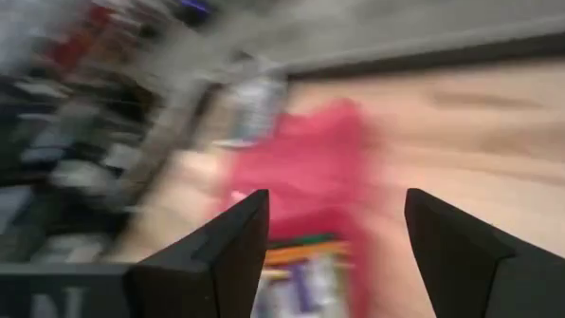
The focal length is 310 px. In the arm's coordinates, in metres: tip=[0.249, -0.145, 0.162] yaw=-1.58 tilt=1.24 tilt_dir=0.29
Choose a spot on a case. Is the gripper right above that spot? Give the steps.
Case: pixel (303, 166)
Spot straight below the gripper: (483, 312)
Gap right in the image ~ -0.138 m
Gap up in the image ~ 0.190 m
Image right, in the arm's axes = (cos(yaw), sin(yaw)) = (cos(-1.58), sin(-1.58)) = (-0.009, -1.000)
Image up, in the arm's axes = (-sin(yaw), cos(yaw)) = (1.000, -0.009)
Move = gap right * image right + gap up * image up = -0.138 * (-0.009, -1.000) + 0.190 * (1.000, -0.009) = (0.191, 0.136) m
Goal = tip + move = (0.249, -0.145) + (0.191, 0.136) = (0.440, -0.009) m
Length of the move = sqrt(0.191**2 + 0.136**2) = 0.234 m
Lined up (within 0.02 m)? 0.234 >= 0.02, so no
